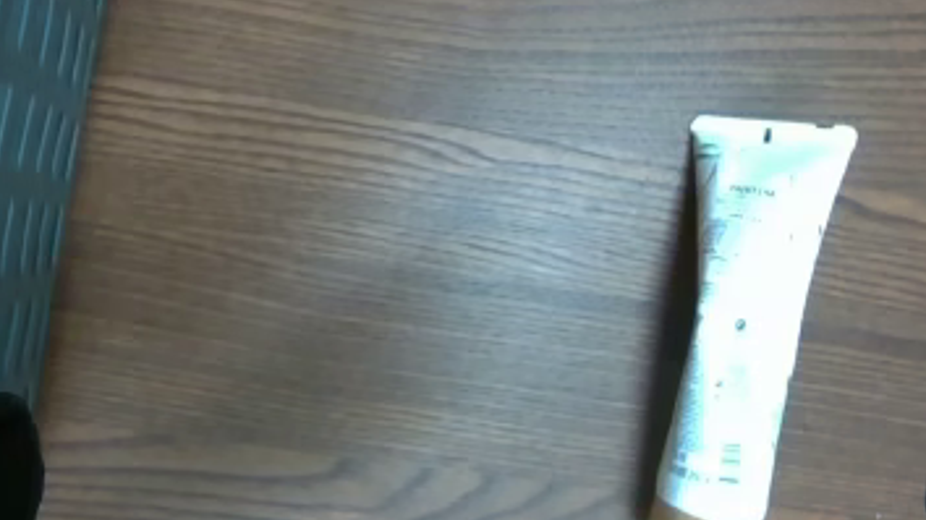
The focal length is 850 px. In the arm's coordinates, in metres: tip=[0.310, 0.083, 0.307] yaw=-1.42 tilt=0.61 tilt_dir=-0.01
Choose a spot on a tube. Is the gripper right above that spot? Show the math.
Tube: pixel (767, 163)
Spot straight below the gripper: (394, 306)
Gap right in the image: about 0.173 m
Gap up in the image: about 0.069 m
Image right, in the arm's axes = (cos(yaw), sin(yaw)) = (cos(-1.42), sin(-1.42)) = (0.150, -0.989)
Image up, in the arm's axes = (-sin(yaw), cos(yaw)) = (0.989, 0.150)
Move = gap right * image right + gap up * image up = 0.173 * (0.150, -0.989) + 0.069 * (0.989, 0.150) = (0.094, -0.161) m
Target = tip + move = (0.310, 0.083) + (0.094, -0.161) = (0.404, -0.078) m
Length of the move = sqrt(0.094^2 + (-0.161)^2) = 0.186 m
Lined up (within 0.02 m)? 0.186 >= 0.02, so no
